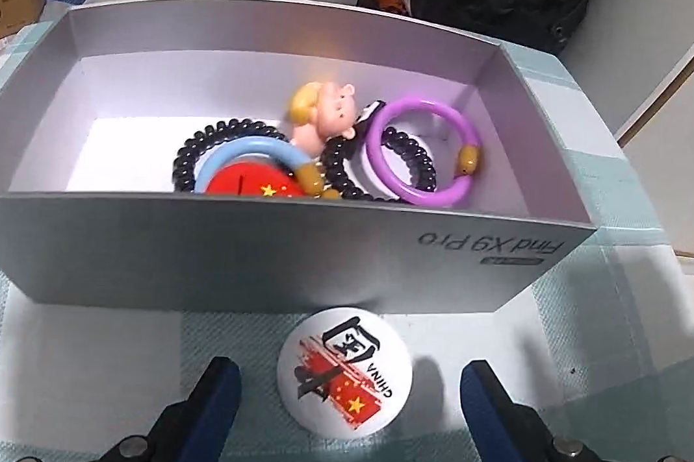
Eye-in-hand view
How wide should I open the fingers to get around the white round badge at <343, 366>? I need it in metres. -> 0.042 m
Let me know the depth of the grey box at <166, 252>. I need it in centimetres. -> 9.2 cm
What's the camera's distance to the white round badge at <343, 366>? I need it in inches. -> 4.8 in
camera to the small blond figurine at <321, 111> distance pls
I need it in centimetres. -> 14.6 cm
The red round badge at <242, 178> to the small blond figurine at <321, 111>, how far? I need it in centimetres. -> 4.2 cm
